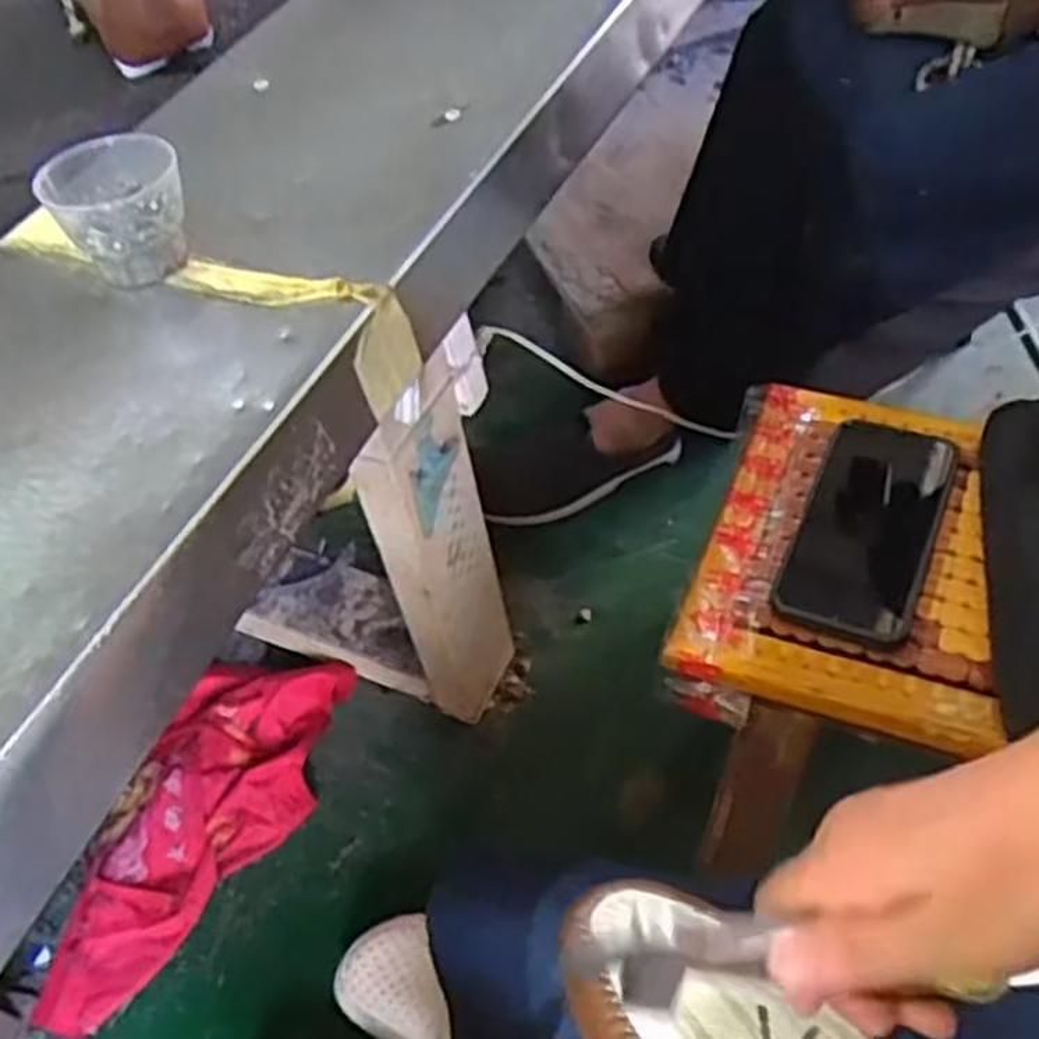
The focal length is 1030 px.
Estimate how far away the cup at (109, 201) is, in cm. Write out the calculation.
Edges: (123, 132), (123, 288)
True size ~ 7.5 cm
Size in pixels = 288 - 132 = 156 px
Distance from the camera = focal length * true size / size in pixels = 1030 * 7.5 / 156 = 49.5 cm
